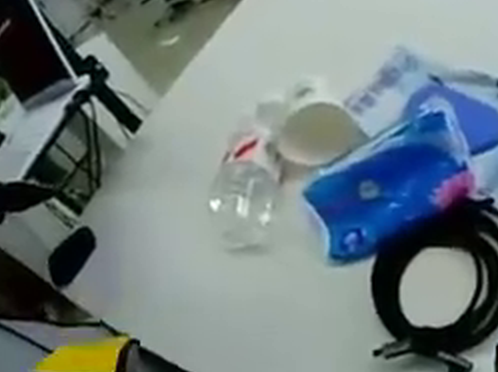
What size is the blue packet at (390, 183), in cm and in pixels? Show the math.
Actual span: about 13.9 cm
Edge pixels: (320, 227), (465, 138)
Span in the image = sqrt((465 - 320)^2 + (227 - 138)^2) = 170 px
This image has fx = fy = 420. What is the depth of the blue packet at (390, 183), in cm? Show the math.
Depth = focal length * actual span / span in the image = 420 * 13.9 / 170 = 34.3 cm
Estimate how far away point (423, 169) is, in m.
0.321
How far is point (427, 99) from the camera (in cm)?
39.8
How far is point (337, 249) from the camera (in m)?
0.337
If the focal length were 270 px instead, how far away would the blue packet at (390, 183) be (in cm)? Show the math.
Depth = focal length * actual span / span in the image = 270 * 13.9 / 170 = 22.1 cm
